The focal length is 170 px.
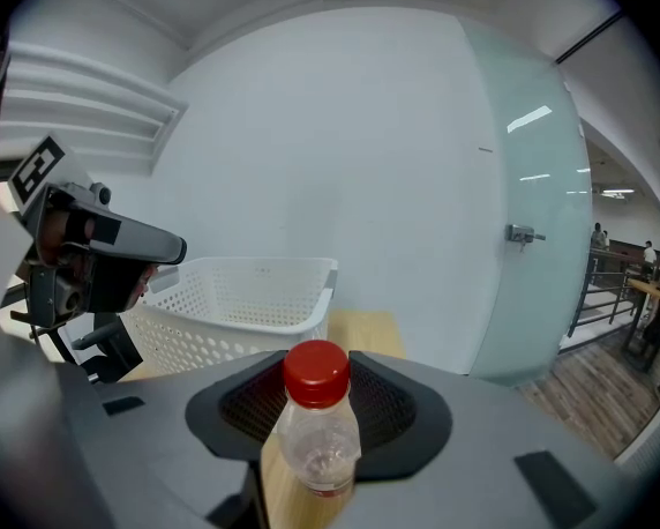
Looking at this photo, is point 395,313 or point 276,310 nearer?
point 276,310

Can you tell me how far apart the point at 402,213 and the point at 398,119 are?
45.8 cm

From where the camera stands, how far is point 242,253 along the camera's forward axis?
3.151 ft

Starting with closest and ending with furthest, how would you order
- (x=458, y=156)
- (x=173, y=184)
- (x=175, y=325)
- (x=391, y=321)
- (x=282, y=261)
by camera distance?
(x=175, y=325), (x=282, y=261), (x=391, y=321), (x=458, y=156), (x=173, y=184)

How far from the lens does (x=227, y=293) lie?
0.41m

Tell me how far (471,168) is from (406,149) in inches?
13.17

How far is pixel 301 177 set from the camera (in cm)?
80.6

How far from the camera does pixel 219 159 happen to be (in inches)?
33.30

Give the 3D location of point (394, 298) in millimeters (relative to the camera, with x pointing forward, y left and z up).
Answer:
(871, -331, -176)

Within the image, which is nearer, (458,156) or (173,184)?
(458,156)

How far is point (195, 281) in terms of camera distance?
0.36 metres

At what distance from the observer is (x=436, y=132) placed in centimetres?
64.6

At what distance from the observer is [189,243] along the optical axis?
1021 mm

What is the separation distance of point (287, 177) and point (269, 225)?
0.27m

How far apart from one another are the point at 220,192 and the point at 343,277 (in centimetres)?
87.7

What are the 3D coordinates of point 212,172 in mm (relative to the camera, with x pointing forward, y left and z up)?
(872, 715, 568)

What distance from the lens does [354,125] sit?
704 millimetres

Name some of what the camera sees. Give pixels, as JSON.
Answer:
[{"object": "clear bottle", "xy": [320, 434]}]
